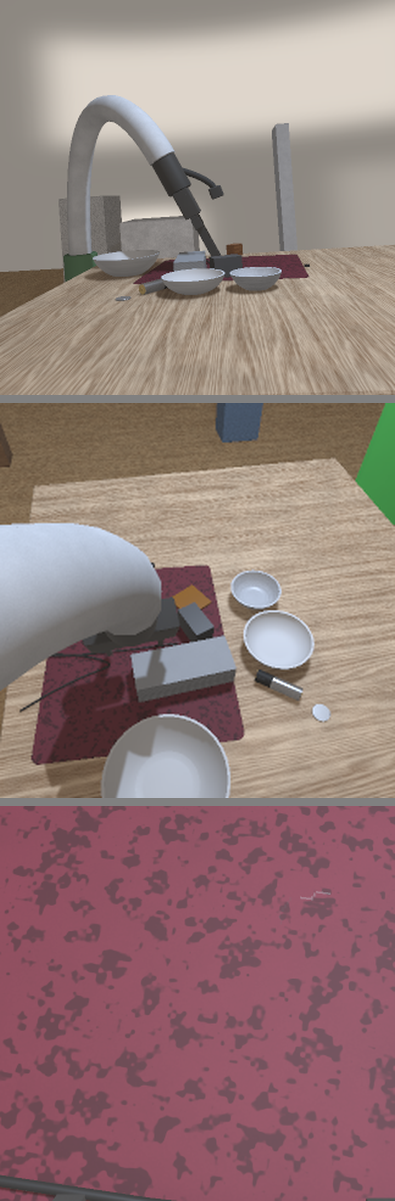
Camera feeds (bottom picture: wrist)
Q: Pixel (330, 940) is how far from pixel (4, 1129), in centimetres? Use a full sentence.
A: The Euclidean distance from pixel (4, 1129) to pixel (330, 940) measures 11.3cm.
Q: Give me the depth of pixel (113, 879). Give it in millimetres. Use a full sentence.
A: The camera sees pixel (113, 879) at a depth of 173mm.
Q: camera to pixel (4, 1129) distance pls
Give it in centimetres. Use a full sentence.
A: Measured from the camera, pixel (4, 1129) is 14.5cm away.
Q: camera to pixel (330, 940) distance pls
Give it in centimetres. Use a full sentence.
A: The range from the camera to pixel (330, 940) is 16.1cm.
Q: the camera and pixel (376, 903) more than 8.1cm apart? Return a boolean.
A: True
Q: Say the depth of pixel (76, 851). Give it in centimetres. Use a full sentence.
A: The camera sees pixel (76, 851) at a depth of 17.8cm.
